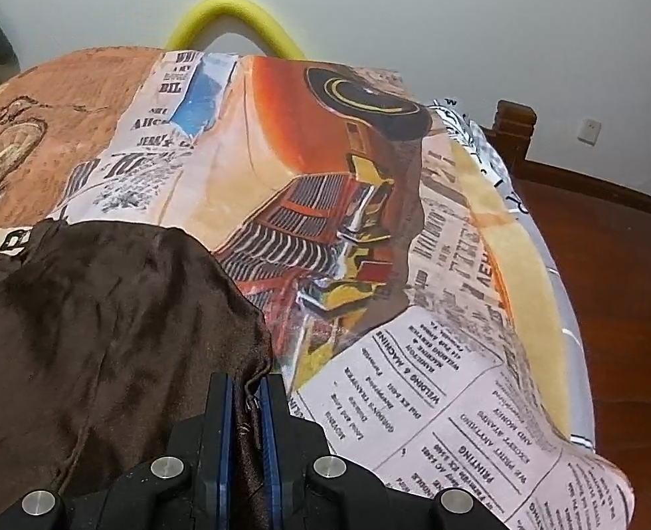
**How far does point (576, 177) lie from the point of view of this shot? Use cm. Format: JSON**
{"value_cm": 135.3}

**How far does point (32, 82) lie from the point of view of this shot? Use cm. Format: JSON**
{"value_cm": 45.9}

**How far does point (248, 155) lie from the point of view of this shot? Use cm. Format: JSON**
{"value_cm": 37.5}

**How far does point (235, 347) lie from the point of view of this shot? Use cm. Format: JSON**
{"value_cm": 14.1}

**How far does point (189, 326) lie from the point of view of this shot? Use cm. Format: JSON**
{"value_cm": 14.5}

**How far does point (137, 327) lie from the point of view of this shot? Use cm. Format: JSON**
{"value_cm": 14.0}

